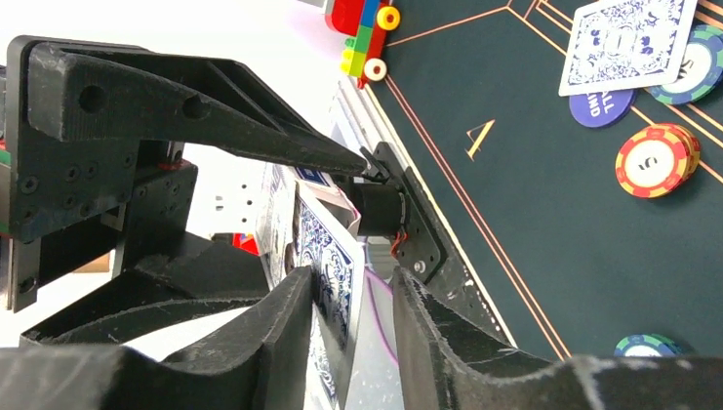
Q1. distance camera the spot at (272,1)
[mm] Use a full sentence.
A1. The spot at (272,1) has a depth from the camera of 588 mm.

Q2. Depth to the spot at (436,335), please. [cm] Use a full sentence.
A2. In camera coordinates, the spot at (436,335) has a depth of 8.4 cm.

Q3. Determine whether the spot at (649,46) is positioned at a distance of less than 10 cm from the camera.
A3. no

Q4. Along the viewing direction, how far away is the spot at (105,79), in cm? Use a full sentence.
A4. The estimated depth of the spot at (105,79) from the camera is 11.5 cm.

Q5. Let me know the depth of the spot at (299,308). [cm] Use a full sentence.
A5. The spot at (299,308) has a depth from the camera of 10.0 cm.

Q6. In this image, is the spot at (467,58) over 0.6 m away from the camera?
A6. no

